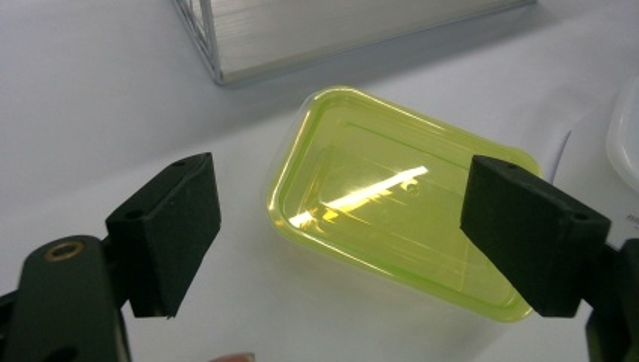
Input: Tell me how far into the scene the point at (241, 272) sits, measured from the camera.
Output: About 198 mm
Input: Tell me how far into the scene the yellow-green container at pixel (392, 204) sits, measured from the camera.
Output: About 237 mm
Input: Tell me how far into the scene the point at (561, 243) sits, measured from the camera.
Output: About 74 mm
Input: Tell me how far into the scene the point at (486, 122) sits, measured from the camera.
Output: About 290 mm
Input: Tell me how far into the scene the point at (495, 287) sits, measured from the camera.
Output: About 220 mm
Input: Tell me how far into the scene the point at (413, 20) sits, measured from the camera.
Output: About 321 mm
